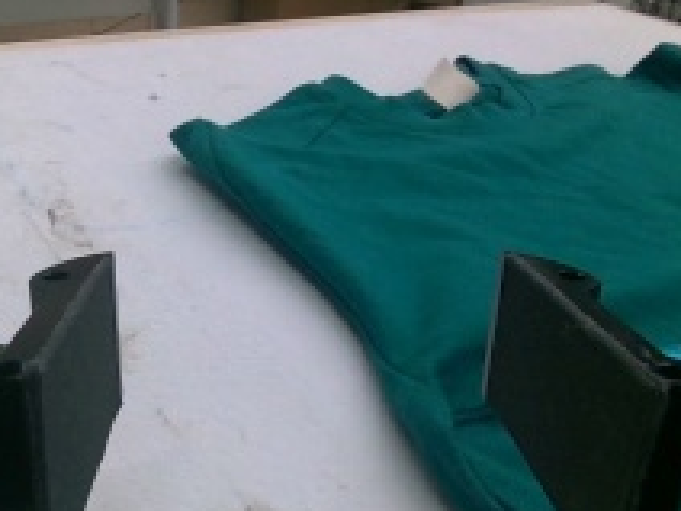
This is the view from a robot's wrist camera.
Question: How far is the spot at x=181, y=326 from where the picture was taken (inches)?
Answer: 7.9 in

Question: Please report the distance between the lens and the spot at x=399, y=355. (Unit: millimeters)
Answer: 198 mm

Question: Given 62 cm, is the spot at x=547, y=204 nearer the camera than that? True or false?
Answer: true

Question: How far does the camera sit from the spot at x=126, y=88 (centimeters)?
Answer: 35.5 cm

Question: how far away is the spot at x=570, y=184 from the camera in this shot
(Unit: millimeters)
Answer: 325 mm

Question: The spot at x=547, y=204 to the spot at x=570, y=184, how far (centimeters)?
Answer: 2.8 cm

